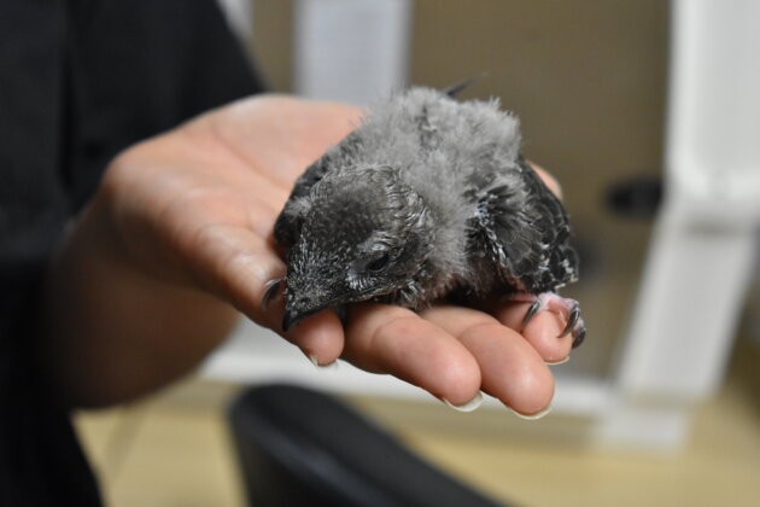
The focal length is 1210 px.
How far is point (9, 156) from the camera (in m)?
0.326
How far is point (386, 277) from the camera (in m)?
0.262
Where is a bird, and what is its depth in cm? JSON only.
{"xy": [426, 215], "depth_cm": 26.8}
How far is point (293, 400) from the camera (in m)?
0.383
